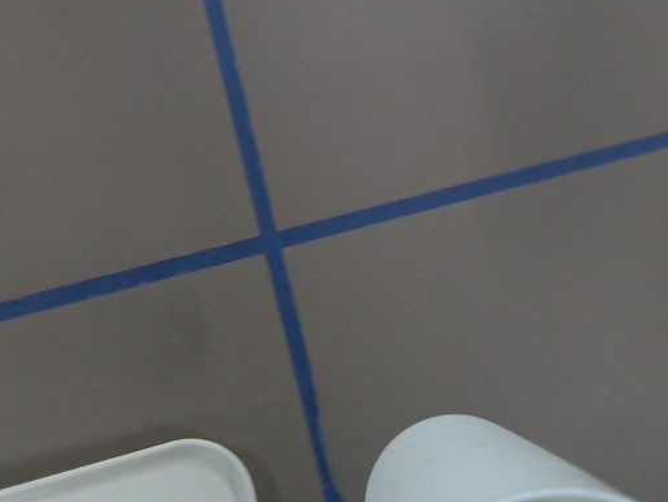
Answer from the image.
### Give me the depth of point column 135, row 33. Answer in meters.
0.336 m.

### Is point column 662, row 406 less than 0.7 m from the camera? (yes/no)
yes

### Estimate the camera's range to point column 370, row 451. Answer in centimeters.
Roughly 34.1 cm from the viewpoint.

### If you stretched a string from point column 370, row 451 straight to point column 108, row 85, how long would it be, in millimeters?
They're about 248 mm apart.

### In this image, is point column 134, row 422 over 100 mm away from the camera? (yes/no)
yes

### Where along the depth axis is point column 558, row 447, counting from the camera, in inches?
About 14.2 in.

